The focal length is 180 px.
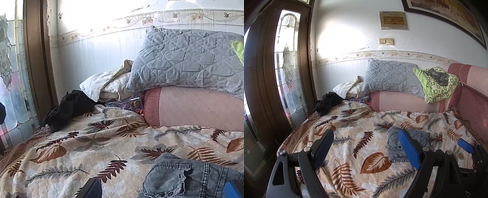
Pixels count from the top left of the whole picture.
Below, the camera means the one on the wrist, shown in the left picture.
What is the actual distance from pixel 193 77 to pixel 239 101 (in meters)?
0.22

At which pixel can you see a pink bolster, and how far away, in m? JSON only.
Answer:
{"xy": [217, 111], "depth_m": 0.692}

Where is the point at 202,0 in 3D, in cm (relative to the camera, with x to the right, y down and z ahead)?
(41.2, -59.3, 85.3)

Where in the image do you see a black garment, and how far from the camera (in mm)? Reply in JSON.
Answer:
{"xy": [69, 108], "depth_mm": 943}

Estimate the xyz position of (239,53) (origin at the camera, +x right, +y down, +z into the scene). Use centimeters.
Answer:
(50.0, -22.4, 65.5)

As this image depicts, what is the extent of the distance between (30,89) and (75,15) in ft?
2.08

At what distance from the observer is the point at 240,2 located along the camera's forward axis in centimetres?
74.8

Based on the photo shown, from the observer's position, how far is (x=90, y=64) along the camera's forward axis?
1314 mm

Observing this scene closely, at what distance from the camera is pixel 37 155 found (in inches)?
25.45

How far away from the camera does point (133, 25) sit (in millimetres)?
1085

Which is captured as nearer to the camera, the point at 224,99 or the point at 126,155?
the point at 126,155

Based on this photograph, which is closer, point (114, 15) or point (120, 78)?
point (120, 78)

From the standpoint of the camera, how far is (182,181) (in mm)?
351

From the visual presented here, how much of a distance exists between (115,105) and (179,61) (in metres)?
0.39

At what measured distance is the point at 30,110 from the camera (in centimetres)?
123.9

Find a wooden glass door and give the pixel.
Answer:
(1, 40)

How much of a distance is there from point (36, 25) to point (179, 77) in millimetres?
1170

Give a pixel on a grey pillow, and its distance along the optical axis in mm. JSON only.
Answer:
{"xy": [187, 64], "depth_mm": 742}

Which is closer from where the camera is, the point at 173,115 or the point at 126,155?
the point at 126,155

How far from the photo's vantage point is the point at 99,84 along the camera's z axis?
3.165 ft

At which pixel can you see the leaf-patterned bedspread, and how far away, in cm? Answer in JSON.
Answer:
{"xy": [99, 158], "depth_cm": 58.4}

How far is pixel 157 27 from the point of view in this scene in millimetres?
959
